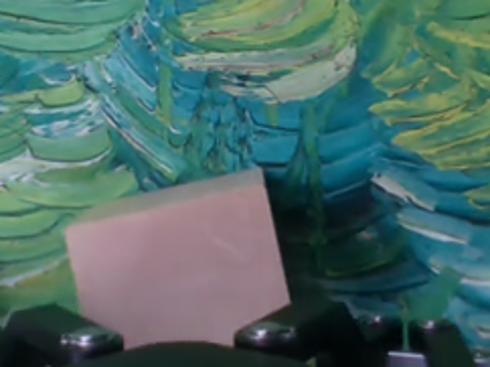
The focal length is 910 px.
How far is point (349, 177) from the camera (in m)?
0.31
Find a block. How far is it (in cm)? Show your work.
Position in the image: (177, 262)
Opposite edges: (77, 292), (279, 249)
Apparent span = √((279 - 77)² + (292 - 249)²) = 207 px
Real span ≈ 5.8 cm
Depth = focal length · real span / apparent span = 910 · 5.8 / 207 = 25.5 cm
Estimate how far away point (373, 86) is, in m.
0.31
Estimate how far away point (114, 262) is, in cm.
25.8
